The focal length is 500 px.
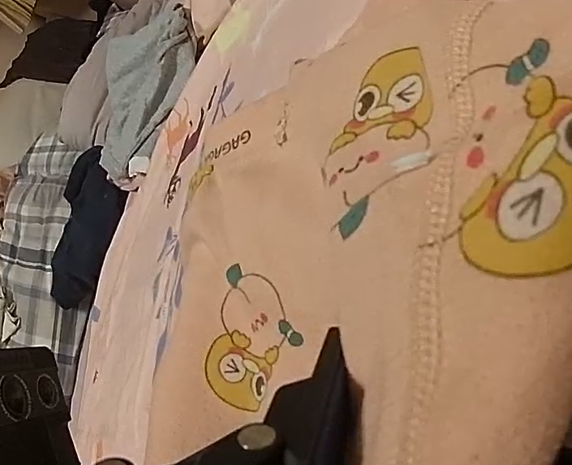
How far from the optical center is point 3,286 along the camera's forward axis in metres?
0.981

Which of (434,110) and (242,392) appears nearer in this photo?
(434,110)

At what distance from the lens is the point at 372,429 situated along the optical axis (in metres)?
0.084

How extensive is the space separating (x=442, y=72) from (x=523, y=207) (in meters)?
0.042

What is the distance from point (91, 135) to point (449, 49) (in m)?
1.078

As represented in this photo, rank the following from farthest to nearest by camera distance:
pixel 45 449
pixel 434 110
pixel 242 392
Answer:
pixel 45 449 → pixel 242 392 → pixel 434 110

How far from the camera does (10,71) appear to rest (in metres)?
1.494

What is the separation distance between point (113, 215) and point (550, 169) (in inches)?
32.28

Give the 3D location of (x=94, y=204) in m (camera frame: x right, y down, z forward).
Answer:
(-0.341, -0.046, 0.832)

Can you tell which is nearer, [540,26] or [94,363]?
[540,26]

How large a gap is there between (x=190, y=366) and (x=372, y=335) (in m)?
0.102

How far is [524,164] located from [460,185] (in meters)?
0.013

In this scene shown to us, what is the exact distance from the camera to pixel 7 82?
4.821 ft

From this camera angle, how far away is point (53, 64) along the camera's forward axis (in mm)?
1433

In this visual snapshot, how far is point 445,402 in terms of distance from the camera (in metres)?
0.072

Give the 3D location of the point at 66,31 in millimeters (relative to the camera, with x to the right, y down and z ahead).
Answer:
(-794, -653, 1495)

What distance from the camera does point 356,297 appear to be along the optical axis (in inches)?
3.95

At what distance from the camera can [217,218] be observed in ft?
0.615

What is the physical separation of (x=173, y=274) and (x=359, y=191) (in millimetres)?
291

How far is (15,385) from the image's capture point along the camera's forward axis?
0.206m

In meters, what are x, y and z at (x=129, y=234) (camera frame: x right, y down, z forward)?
(-0.222, 0.003, 0.677)

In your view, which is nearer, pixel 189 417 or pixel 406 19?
pixel 406 19

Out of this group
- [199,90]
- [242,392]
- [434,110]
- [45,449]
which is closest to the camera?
[434,110]
